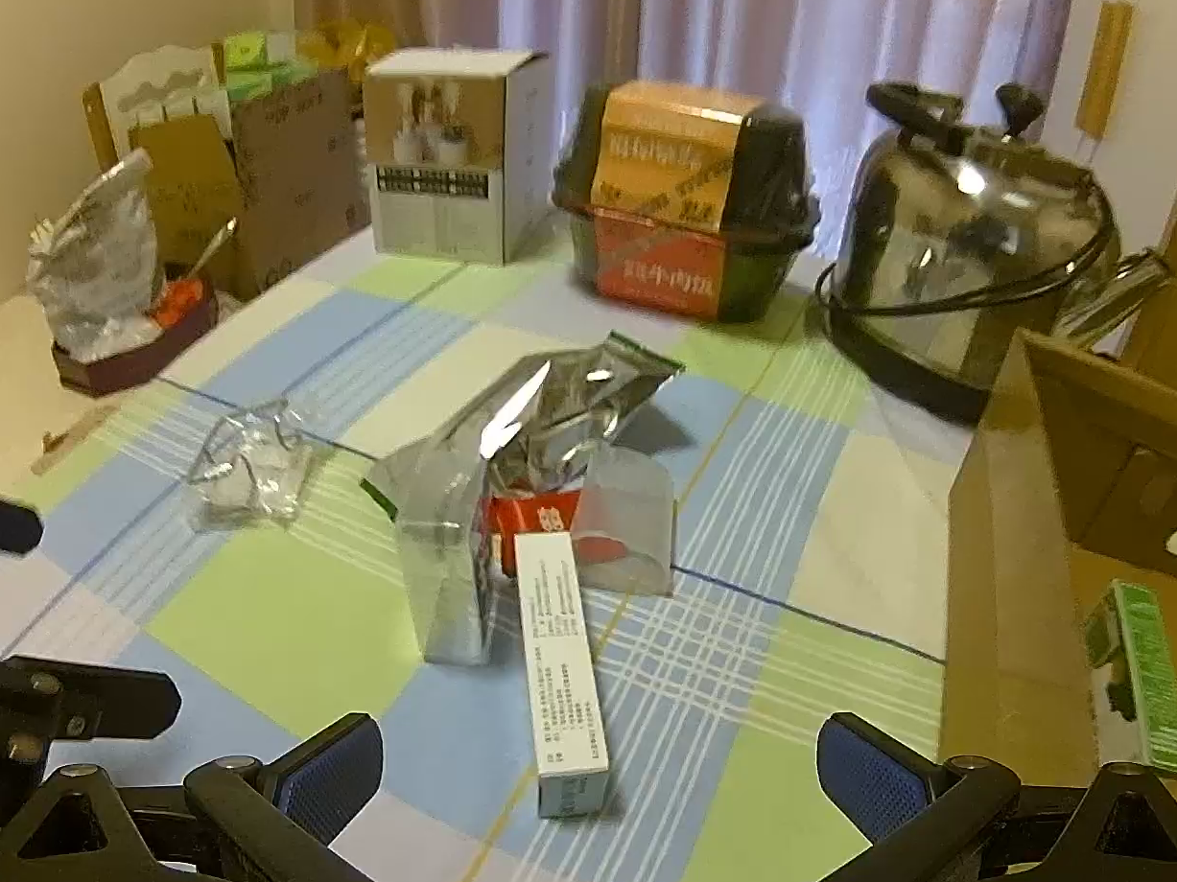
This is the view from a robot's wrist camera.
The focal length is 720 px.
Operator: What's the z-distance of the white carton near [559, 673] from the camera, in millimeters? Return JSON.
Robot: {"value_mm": 282}
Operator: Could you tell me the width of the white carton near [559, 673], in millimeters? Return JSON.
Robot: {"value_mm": 26}
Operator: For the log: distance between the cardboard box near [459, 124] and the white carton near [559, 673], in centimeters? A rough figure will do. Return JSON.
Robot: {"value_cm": 47}
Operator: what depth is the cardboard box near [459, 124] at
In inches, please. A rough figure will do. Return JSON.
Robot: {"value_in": 20}
